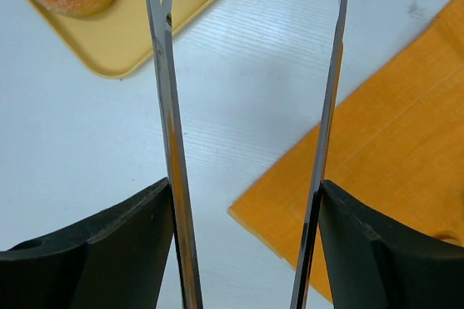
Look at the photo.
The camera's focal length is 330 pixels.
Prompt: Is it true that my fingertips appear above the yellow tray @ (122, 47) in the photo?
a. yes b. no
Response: b. no

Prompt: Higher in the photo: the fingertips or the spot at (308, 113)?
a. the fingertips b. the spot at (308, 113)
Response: b. the spot at (308, 113)

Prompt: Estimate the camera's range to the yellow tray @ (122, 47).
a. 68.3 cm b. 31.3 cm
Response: b. 31.3 cm

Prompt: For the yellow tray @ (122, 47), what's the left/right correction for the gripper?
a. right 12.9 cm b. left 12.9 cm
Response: b. left 12.9 cm

